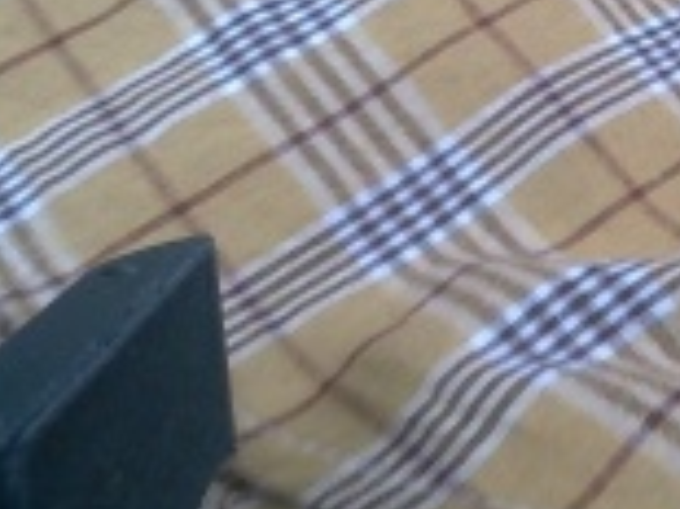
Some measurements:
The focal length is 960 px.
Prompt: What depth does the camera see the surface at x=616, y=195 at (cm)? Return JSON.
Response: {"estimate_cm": 14.1}

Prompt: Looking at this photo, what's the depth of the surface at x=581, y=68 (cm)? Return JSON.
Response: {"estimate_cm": 15.2}

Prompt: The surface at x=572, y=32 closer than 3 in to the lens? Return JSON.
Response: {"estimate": false}

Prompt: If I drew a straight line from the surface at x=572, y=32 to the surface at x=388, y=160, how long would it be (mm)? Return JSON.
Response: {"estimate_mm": 39}

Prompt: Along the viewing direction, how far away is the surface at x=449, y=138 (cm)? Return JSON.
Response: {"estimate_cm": 15.0}

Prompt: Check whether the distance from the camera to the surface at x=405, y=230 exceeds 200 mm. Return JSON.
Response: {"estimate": false}

